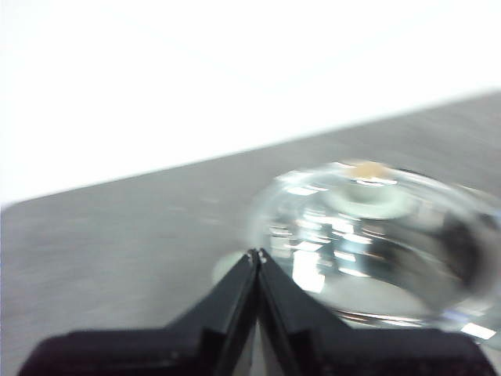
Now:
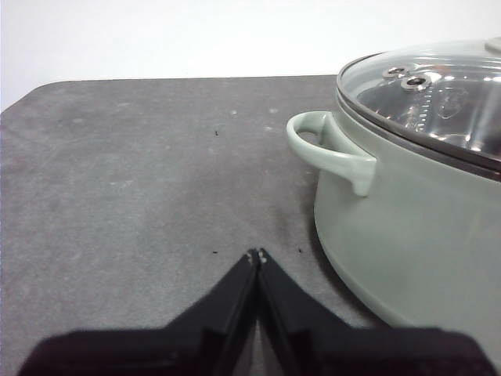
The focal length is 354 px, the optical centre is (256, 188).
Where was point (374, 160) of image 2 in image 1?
hidden
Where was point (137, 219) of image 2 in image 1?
hidden
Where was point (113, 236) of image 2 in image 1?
hidden
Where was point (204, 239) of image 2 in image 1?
hidden
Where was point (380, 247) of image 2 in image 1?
hidden
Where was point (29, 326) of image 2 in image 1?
out of view
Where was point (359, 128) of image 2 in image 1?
hidden
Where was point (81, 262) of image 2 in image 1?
out of view
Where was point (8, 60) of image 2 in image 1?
out of view
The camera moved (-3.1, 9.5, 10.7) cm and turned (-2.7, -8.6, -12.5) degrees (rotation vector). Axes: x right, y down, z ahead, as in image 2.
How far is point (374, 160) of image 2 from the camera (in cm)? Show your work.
In image 1: hidden, so can't triangulate
Depth ≈ 19.9 cm
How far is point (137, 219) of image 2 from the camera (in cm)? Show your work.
In image 1: hidden, so can't triangulate
Depth ≈ 34.0 cm
